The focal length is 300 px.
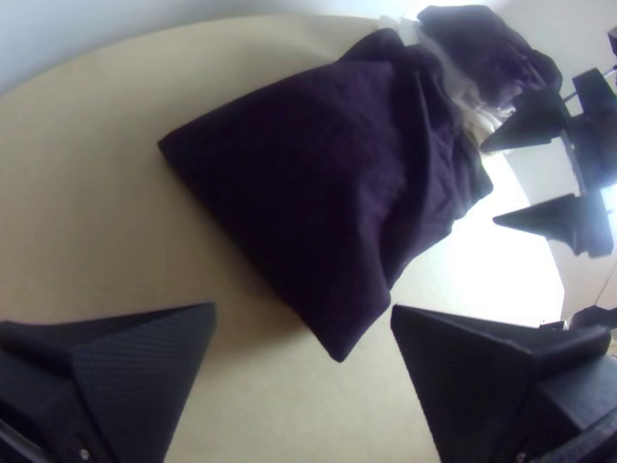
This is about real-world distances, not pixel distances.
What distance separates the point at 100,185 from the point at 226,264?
111 mm

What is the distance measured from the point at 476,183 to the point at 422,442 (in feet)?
0.93

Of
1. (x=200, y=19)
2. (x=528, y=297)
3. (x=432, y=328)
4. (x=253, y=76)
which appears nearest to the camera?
(x=432, y=328)

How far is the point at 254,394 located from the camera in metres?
0.18

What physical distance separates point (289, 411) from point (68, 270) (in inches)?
7.17

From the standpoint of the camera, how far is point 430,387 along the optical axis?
0.08m

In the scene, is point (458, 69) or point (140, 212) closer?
point (140, 212)

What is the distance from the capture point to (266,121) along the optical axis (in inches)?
7.32

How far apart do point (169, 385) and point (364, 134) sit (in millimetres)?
193

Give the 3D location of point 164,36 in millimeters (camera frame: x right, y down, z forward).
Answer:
(-152, -209, 237)

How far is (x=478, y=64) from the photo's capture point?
1.079 ft

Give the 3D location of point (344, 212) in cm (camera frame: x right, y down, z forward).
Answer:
(2.1, -1.2, 17.7)

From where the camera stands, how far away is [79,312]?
14.1 cm

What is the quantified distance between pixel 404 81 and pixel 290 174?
0.547ft

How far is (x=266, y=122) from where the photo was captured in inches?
7.31

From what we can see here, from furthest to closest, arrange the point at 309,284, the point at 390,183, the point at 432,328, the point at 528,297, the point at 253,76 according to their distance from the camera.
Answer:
the point at 528,297, the point at 253,76, the point at 390,183, the point at 309,284, the point at 432,328

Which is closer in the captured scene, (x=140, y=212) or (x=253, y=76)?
(x=140, y=212)

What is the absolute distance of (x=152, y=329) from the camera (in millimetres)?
64

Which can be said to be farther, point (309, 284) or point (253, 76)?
point (253, 76)

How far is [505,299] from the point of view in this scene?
35.7 centimetres

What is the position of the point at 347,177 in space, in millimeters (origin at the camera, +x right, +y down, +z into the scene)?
(25, -34, 184)

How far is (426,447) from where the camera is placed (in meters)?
0.22

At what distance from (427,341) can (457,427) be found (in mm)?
29
